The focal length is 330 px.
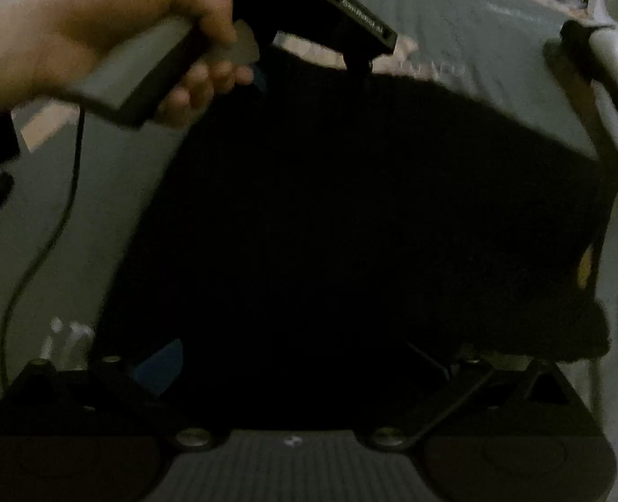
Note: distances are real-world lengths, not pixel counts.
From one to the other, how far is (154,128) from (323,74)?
208 millimetres

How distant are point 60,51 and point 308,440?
0.609 feet

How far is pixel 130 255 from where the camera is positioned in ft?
0.741

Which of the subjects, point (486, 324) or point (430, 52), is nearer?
point (486, 324)

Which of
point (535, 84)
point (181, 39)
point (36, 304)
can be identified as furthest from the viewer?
point (535, 84)

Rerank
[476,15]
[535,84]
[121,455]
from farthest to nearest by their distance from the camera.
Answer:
[476,15]
[535,84]
[121,455]

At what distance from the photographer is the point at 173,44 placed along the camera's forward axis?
142mm

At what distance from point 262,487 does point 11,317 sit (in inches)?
13.31

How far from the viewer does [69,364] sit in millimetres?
193

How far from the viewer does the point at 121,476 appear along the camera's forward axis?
0.039 m

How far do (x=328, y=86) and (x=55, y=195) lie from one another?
1.094ft

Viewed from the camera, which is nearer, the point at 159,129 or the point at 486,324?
the point at 486,324

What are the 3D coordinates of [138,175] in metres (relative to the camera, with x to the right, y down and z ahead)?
(-0.167, -0.076, 0.294)

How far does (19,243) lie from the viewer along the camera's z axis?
28.1cm

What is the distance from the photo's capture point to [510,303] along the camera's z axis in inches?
6.83

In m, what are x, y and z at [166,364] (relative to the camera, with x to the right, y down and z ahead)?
(-0.048, 0.038, 0.101)

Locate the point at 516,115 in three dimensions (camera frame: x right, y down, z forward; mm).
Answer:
(213, -140, 273)

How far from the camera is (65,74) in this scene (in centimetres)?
11.3

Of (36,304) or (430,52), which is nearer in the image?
(36,304)

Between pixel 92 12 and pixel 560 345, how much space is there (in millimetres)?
316

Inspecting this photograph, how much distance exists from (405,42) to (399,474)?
0.476 metres

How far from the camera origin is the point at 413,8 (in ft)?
1.490

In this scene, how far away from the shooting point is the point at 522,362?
0.157 m
